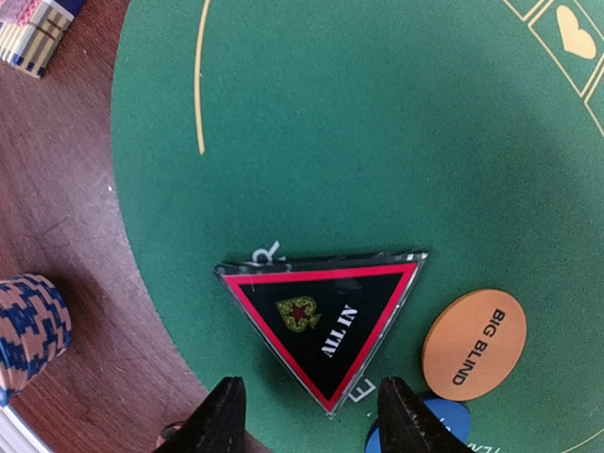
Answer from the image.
> What is the direct line distance between the blue disc seen at (453, 417) and pixel (244, 25), in mm? Tell me briefly.
Approximately 178 mm.
> Report the depth value at the green mat seen at (359, 142). Use mm. Tell me briefly.
104 mm or so.
> Please tell me the depth of the blue disc seen at (453, 417) as seen from the camera. Use mm. Tell me briefly.
Somewhere near 111 mm.
